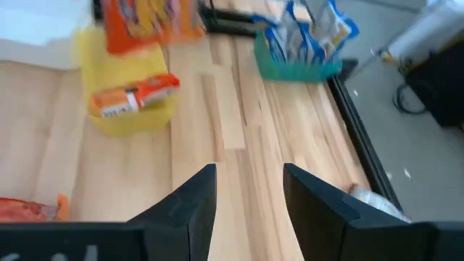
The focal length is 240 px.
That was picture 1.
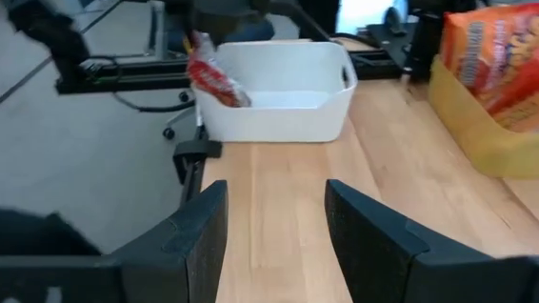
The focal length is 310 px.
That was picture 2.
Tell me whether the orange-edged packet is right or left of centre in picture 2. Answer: right
